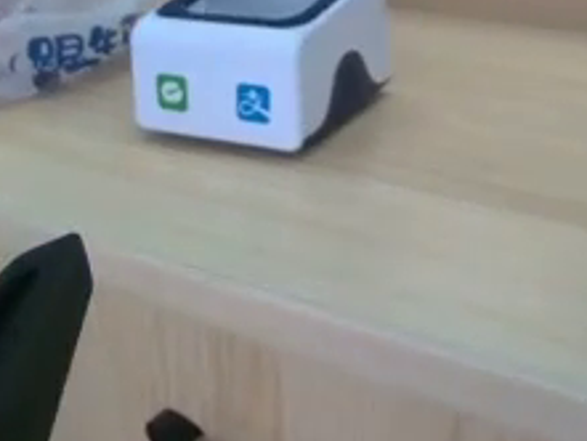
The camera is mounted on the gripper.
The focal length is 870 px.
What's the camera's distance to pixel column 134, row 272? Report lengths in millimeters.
The camera's distance to pixel column 134, row 272 comes out to 356 millimetres.
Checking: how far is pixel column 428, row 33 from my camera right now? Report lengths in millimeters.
Pixel column 428, row 33 has a depth from the camera of 597 millimetres.
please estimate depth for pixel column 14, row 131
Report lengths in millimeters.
The depth of pixel column 14, row 131 is 489 millimetres.
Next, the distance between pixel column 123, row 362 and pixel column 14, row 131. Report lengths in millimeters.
The actual distance between pixel column 123, row 362 and pixel column 14, row 131 is close to 166 millimetres.
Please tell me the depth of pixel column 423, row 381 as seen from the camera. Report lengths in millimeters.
The range from the camera to pixel column 423, row 381 is 284 millimetres.
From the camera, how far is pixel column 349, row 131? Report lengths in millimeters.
The distance between the lens and pixel column 349, row 131 is 448 millimetres.
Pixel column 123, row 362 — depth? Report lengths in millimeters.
The camera depth at pixel column 123, row 362 is 388 millimetres.
